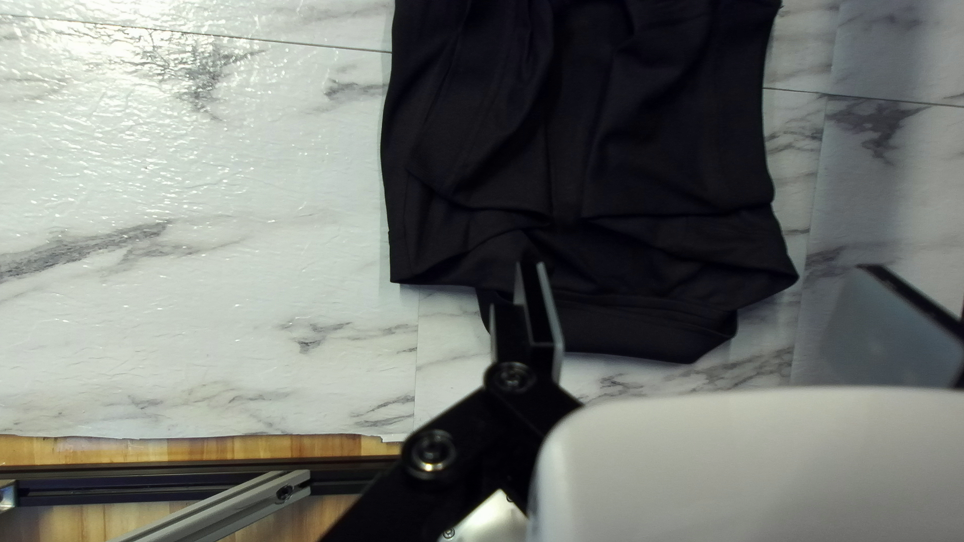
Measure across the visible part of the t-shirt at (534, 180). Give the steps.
Real span ~ 27.7 cm
Edges: (383, 180), (770, 180)
Span in the image = 770 - 383 = 387 px
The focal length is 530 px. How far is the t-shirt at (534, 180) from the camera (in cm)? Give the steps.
Depth = focal length * real span / span in the image = 530 * 27.7 / 387 = 37.9 cm
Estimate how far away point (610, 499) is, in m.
0.07
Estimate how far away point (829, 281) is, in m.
0.43
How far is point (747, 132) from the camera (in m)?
0.38
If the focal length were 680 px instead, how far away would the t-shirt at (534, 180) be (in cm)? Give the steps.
Depth = focal length * real span / span in the image = 680 * 27.7 / 387 = 48.7 cm
